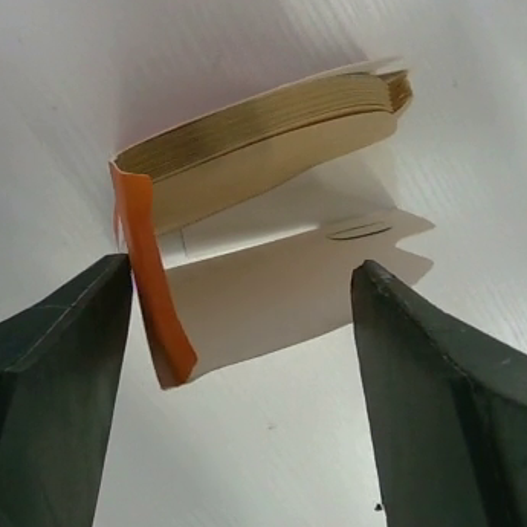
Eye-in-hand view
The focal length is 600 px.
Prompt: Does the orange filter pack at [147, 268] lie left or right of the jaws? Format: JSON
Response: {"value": "left"}

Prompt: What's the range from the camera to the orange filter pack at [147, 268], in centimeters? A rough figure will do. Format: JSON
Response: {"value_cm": 13}

